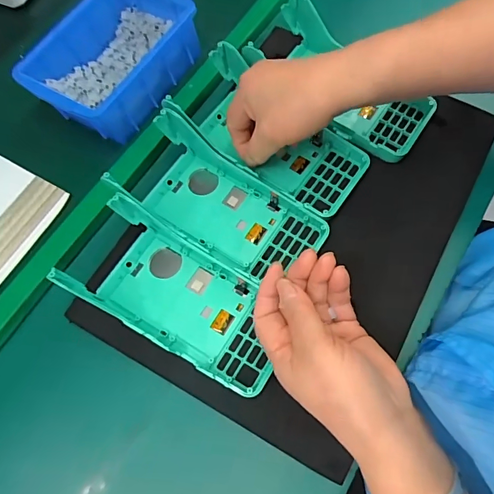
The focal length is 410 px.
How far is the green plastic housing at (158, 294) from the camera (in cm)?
31.5
